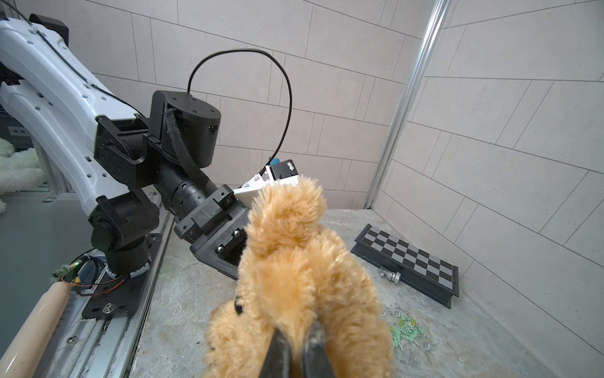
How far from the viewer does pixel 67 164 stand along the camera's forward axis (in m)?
0.306

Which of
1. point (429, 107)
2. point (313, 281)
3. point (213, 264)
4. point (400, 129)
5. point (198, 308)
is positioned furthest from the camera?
point (400, 129)

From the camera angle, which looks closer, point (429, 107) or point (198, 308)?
point (198, 308)

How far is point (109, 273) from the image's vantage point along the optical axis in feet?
1.260

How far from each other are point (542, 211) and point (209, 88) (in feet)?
2.709

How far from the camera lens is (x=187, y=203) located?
23.9 cm

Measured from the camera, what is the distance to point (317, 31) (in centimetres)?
60.3

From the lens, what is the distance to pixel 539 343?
43.3cm

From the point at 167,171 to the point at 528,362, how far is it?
707 millimetres

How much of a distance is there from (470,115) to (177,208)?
72.3cm

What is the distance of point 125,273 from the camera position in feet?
1.266

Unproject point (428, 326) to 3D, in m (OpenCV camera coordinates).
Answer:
(0.284, 0.236, 0.436)

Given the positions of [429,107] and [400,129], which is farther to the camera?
[400,129]

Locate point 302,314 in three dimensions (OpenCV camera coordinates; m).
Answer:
(0.004, 0.037, 0.075)

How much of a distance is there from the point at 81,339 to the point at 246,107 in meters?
0.585

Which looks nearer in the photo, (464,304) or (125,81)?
(464,304)

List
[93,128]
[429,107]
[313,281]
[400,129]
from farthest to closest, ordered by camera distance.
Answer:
[400,129], [429,107], [93,128], [313,281]

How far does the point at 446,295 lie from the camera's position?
0.485m

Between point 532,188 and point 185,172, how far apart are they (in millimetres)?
671

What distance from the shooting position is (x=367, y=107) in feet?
2.418

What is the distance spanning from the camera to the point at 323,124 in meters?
0.724

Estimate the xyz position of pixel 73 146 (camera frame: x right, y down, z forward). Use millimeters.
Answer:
(-315, -79, 308)

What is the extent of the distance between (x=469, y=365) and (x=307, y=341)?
50.1cm
